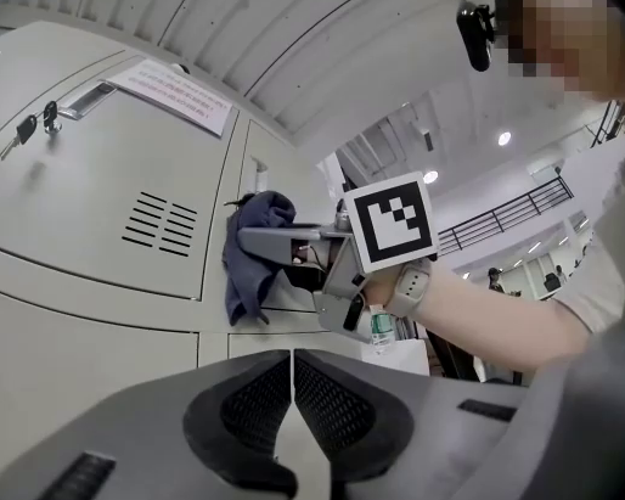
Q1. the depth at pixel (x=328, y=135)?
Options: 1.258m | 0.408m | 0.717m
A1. 1.258m

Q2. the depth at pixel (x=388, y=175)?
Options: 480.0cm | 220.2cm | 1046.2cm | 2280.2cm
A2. 480.0cm

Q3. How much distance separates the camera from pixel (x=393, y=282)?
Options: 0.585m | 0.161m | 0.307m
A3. 0.161m

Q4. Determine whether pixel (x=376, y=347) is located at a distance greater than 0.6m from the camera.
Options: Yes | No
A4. No

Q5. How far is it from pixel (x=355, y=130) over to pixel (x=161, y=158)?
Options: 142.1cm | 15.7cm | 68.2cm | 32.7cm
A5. 142.1cm

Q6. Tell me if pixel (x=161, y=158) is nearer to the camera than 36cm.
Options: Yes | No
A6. Yes

